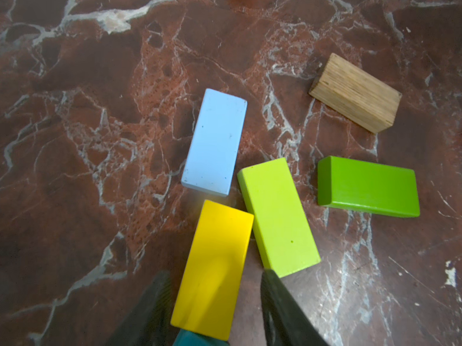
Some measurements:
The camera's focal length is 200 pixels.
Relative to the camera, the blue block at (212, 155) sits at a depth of 12.1 centimeters.
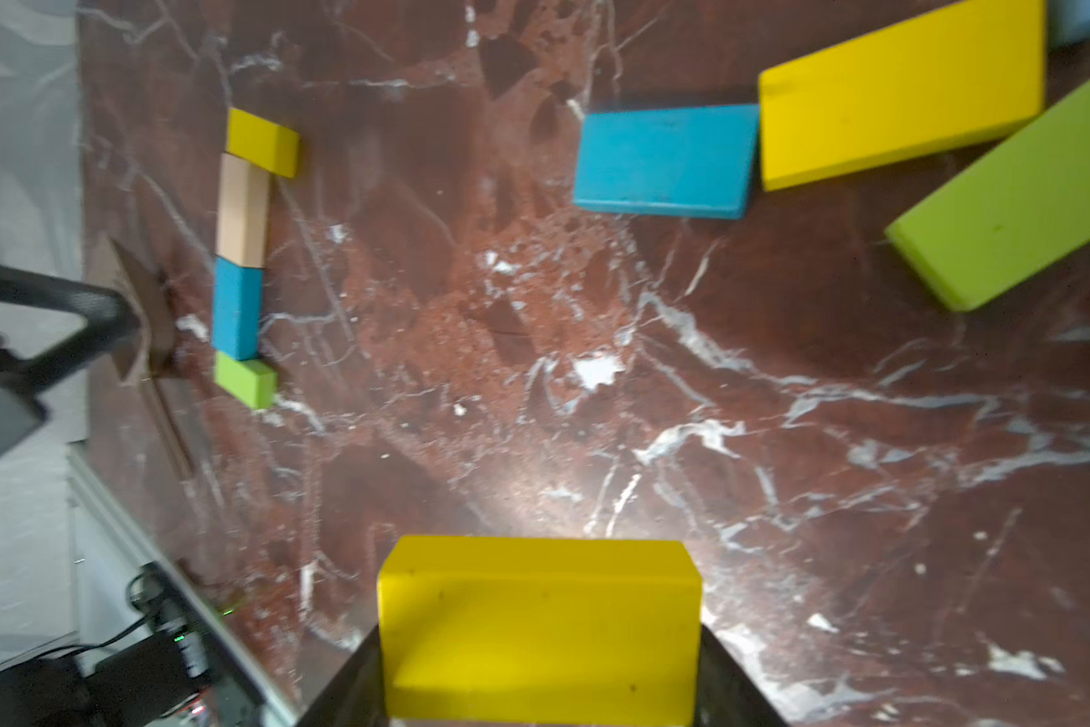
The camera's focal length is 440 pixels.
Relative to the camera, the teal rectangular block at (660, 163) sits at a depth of 15.0 centimeters.
